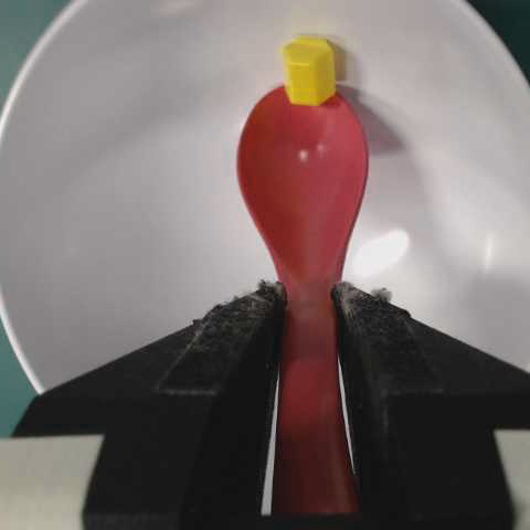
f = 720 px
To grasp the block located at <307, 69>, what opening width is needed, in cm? 1.3
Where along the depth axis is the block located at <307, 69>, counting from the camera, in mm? 187
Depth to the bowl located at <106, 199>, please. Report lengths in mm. 223
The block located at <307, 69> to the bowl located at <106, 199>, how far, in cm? 7.8
